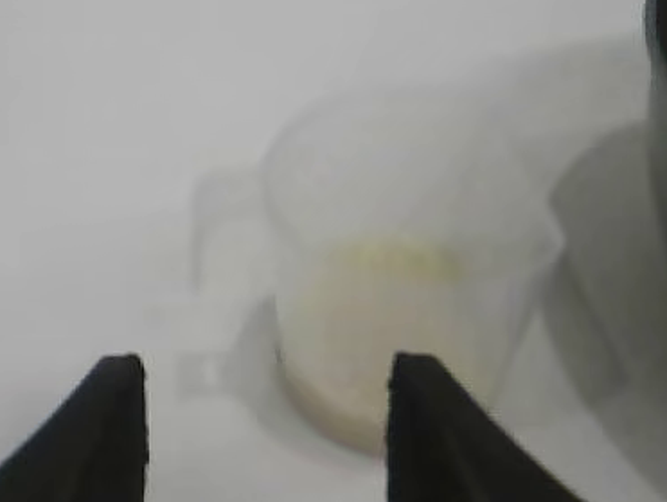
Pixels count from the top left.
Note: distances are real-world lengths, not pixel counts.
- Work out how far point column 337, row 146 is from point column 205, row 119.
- My estimate is 118 mm.
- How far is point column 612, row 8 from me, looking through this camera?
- It's 403 mm away.
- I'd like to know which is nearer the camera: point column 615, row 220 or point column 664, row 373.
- It looks like point column 664, row 373 is nearer.
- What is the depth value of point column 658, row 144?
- The depth is 231 mm.
